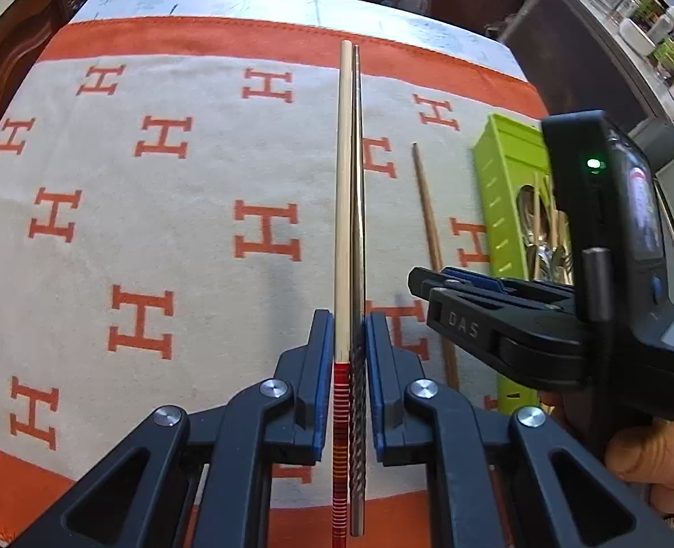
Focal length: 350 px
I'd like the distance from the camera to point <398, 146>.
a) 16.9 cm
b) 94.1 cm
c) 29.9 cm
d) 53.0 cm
c
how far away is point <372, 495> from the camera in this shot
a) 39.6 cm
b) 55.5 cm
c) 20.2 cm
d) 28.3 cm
c
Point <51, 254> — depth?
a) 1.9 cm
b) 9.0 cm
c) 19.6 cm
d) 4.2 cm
c
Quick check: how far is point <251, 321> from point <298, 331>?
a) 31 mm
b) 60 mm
a
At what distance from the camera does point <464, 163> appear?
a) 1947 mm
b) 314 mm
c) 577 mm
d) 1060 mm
b
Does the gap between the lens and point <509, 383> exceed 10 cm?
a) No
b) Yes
b
